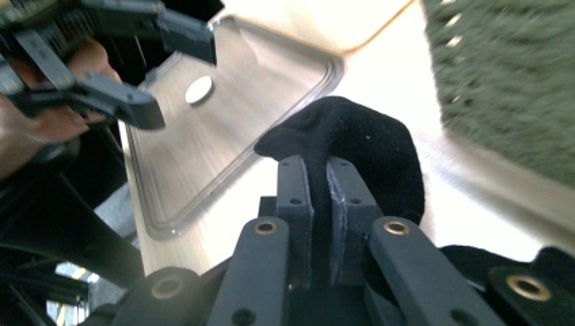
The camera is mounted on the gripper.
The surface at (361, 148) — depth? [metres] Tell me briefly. Measured from the camera, the surface at (361, 148) is 0.127 metres away.
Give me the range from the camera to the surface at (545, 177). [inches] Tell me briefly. Measured from the camera, the surface at (545, 177) is 4.8 inches away.
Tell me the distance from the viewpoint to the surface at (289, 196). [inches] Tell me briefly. The surface at (289, 196) appears at a camera distance of 3.1 inches.
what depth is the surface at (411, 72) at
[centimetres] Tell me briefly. From the viewpoint of this photo, the surface at (411, 72) is 19.0 centimetres away.
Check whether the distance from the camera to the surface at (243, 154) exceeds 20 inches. No.
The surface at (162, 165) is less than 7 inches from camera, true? No.
